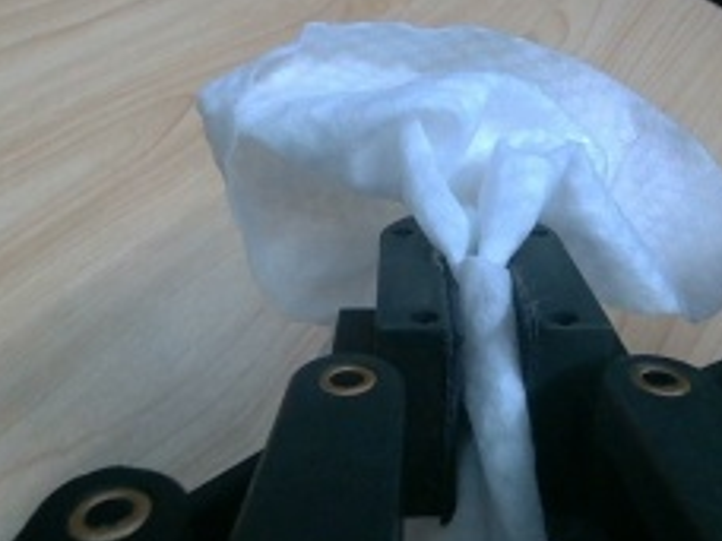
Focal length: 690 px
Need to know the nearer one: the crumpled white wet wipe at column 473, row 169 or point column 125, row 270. crumpled white wet wipe at column 473, row 169
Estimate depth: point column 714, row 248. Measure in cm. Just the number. 11.3
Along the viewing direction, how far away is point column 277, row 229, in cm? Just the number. 11.8
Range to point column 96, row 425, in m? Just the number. 0.162
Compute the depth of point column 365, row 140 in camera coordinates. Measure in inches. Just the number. 3.9
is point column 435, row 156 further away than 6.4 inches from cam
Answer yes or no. No
